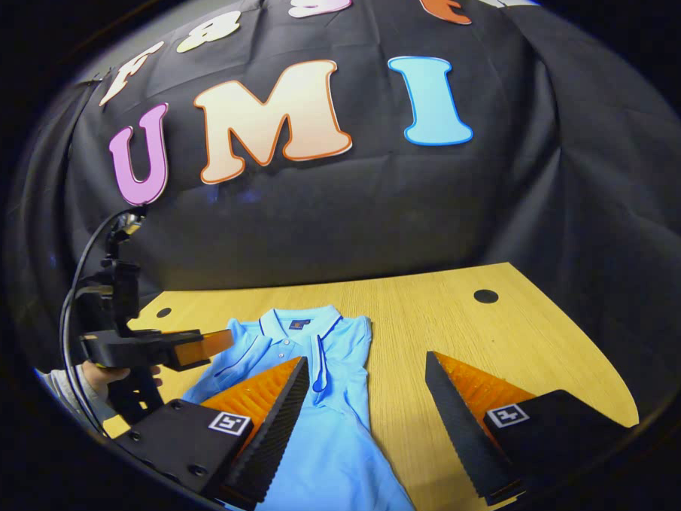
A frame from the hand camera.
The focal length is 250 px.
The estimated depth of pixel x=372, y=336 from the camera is forty-one centimetres.
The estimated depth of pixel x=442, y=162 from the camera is forty-seven centimetres.
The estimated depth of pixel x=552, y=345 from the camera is twenty-six centimetres.
